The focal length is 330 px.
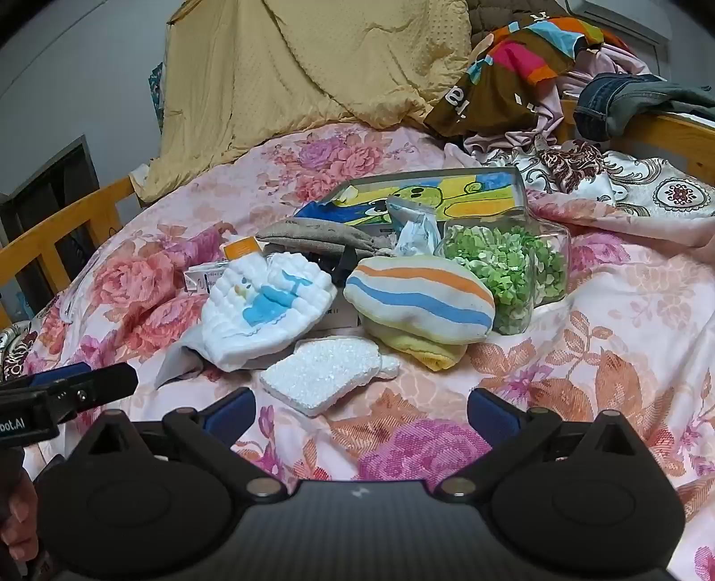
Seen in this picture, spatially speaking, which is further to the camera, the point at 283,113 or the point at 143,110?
the point at 143,110

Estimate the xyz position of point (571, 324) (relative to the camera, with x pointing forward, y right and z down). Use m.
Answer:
(0.221, 0.163, 0.011)

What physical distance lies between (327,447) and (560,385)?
0.513 ft

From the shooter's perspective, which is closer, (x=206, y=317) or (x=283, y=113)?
(x=206, y=317)

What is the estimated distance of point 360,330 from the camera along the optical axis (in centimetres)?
31.1

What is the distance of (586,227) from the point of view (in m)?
0.34

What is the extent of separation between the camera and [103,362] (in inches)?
10.48

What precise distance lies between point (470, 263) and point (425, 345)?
9.6 centimetres

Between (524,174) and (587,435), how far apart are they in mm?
571

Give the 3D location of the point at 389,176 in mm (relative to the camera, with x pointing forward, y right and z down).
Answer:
(636, 55, -271)

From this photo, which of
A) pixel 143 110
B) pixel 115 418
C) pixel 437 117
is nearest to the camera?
pixel 115 418

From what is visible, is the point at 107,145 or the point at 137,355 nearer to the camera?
the point at 137,355

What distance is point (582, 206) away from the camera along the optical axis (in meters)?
0.34

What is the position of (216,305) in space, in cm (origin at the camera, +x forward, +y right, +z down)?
(29.3, -13.8, -0.4)

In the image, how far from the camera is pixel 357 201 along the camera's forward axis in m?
0.63

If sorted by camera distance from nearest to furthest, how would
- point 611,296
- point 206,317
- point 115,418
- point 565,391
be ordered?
1. point 115,418
2. point 565,391
3. point 611,296
4. point 206,317

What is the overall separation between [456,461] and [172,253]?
0.47m

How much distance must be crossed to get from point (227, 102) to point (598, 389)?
1242mm

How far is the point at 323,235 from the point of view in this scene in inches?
12.18

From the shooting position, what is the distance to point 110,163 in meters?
1.18

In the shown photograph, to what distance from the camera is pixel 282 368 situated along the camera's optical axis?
22.6 cm

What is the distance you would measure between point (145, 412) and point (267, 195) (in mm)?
622

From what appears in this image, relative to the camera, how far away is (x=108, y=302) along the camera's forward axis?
31.5 cm
